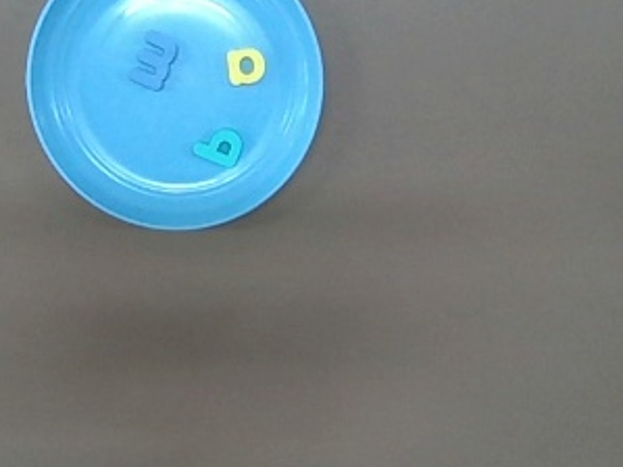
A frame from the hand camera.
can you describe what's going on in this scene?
a round blue plate sits toward the upper left, partly cut off by the top edge of the photo. three small letter-shaped pieces lie on it: one yellow, one teal and one darker blue. the rest of the view is empty.
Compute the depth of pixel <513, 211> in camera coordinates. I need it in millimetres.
598mm
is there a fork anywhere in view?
no, there's no fork
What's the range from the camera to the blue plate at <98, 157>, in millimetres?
547mm
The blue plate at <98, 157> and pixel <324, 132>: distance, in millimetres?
158mm
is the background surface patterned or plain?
it's plain, with just some soft shading.
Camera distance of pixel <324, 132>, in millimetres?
569mm
